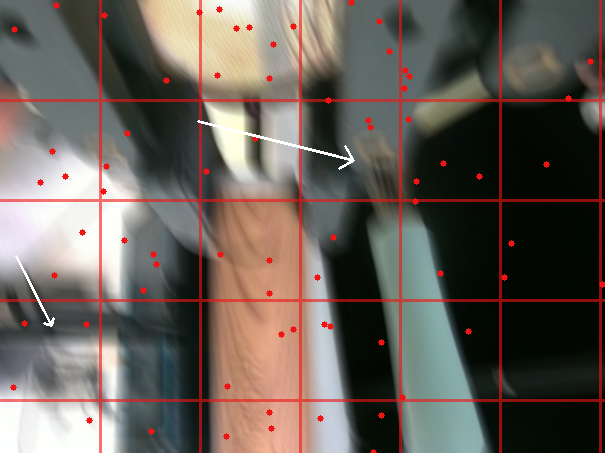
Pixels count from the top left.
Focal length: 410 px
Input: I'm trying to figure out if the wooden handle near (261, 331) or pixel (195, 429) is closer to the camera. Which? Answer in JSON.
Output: {"value": "wooden handle near (261, 331)"}
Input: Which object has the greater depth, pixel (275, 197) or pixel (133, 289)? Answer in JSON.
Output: {"value": "pixel (133, 289)"}
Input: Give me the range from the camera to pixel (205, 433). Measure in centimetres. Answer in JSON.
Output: {"value_cm": 135}
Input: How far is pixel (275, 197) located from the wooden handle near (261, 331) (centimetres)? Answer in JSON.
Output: {"value_cm": 3}
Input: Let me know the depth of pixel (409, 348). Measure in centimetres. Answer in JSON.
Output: {"value_cm": 15}
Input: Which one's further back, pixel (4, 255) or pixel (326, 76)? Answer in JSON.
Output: {"value": "pixel (4, 255)"}
